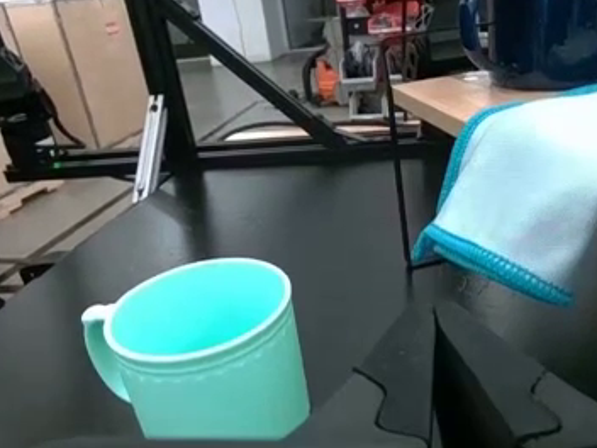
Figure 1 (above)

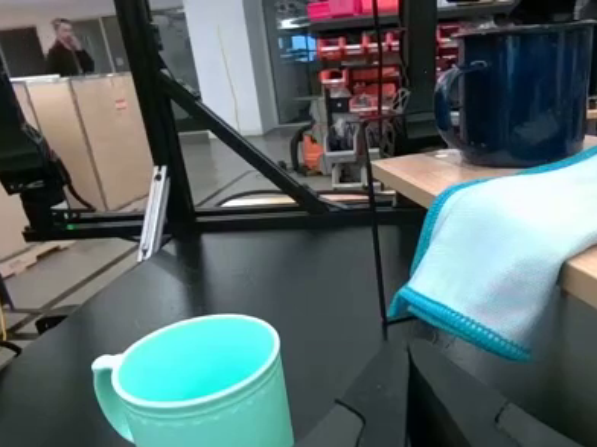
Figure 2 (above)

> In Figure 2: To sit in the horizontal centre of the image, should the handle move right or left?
right
